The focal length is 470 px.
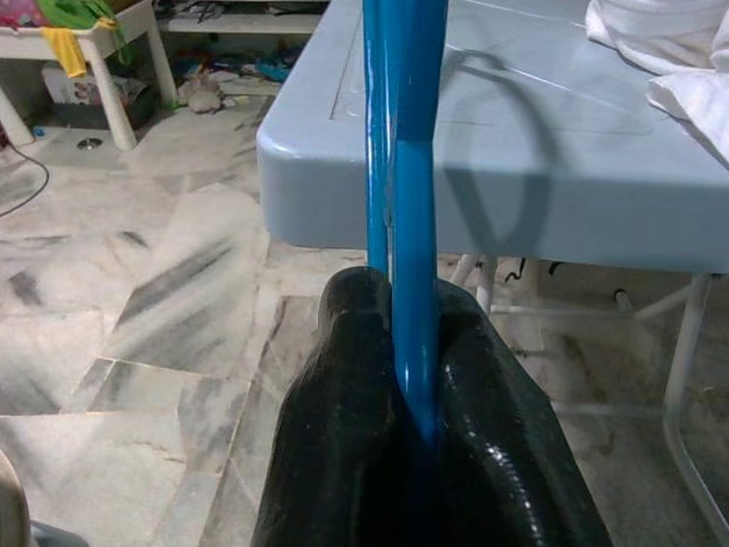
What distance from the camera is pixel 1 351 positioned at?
3.384 ft

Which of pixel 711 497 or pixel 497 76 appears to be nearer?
pixel 497 76

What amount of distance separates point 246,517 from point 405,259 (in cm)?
84.1

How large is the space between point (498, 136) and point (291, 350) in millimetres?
877

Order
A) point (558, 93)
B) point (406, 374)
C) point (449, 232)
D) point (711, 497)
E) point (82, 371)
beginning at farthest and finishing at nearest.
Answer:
point (82, 371), point (711, 497), point (558, 93), point (449, 232), point (406, 374)

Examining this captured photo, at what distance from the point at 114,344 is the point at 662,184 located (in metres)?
1.10

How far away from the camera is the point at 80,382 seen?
38.21 inches

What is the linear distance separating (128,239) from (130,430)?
0.60m

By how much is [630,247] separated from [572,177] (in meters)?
0.04

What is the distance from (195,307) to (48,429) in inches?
14.41

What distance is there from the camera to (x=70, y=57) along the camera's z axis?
4.760 ft

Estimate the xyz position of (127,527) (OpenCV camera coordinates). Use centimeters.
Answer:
(-38.8, 41.6, 77.7)

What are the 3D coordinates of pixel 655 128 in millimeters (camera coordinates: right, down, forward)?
(131, -66, 211)

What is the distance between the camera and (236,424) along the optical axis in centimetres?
89.6

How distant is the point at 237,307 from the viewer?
111.3cm

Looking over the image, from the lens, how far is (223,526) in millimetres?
771

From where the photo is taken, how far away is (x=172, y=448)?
2.841 feet

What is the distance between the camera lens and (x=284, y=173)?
188mm

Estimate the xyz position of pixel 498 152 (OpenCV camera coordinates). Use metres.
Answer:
(0.053, -0.048, 0.185)

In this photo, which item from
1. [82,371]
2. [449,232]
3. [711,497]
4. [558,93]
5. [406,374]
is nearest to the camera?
[406,374]

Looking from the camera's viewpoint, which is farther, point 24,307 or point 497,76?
point 24,307

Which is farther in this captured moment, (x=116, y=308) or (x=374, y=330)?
(x=116, y=308)

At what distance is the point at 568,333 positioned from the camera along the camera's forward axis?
104.4cm
